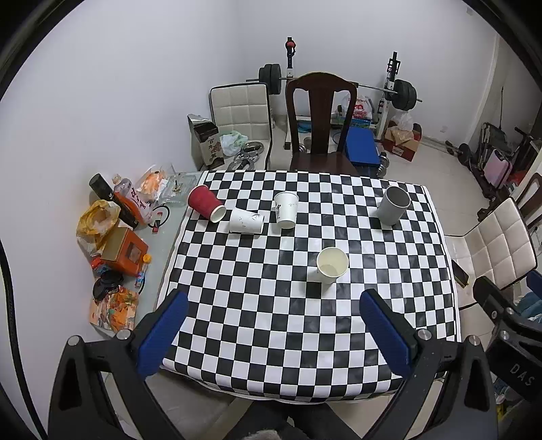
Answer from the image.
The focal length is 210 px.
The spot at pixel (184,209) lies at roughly 27.5 in from the camera.
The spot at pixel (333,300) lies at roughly 19.6 in from the camera.
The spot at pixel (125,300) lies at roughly 19.0 in from the camera.
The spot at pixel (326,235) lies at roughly 23.6 in from the camera.
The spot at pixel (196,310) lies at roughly 19.9 in from the camera.
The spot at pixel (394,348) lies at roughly 2.7 in from the camera.
